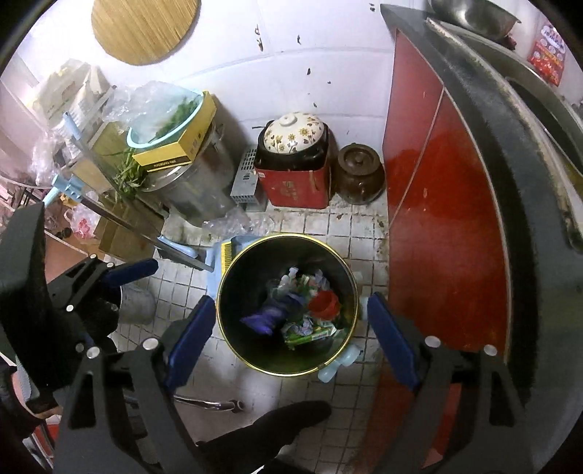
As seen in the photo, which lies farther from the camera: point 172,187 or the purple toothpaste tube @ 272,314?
point 172,187
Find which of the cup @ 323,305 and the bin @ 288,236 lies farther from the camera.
the cup
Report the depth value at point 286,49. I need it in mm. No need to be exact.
530mm
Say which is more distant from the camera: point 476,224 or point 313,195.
point 313,195
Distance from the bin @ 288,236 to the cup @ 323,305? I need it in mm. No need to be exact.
172mm
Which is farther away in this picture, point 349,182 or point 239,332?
point 349,182
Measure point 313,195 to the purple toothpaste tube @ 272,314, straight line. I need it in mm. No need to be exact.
510mm
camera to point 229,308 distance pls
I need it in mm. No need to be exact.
395mm
